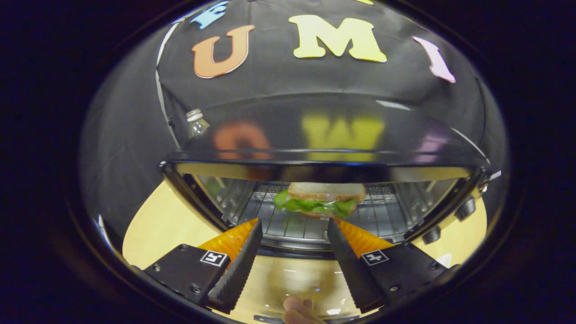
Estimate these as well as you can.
<question>Give me the direct distance from pixel 318,86 to pixel 293,274.
A. 197.4cm B. 105.8cm C. 30.4cm D. 56.7cm</question>
<answer>D</answer>
<question>Say the depth of pixel 343,81.
A. 22.4cm B. 39.1cm</question>
<answer>B</answer>
<question>How far away from the viewer does pixel 207,74 sit?
A. 40.9cm B. 26.9cm C. 17.7cm D. 62.2cm</question>
<answer>A</answer>
<question>Distance from camera to pixel 271,270: does it exceed 40cm?
A. No B. Yes</question>
<answer>A</answer>
<question>Q: distance between pixel 271,270 and pixel 219,104?
A. 60.2cm B. 259.3cm C. 124.9cm D. 538.2cm</question>
<answer>A</answer>
<question>Could you estimate how far pixel 183,120 is from the camera?
A. 41.9cm B. 66.3cm C. 166.0cm D. 104.9cm</question>
<answer>A</answer>
<question>Which is the closer of the two, pixel 293,274 or pixel 219,104?
A. pixel 219,104 B. pixel 293,274</question>
<answer>B</answer>
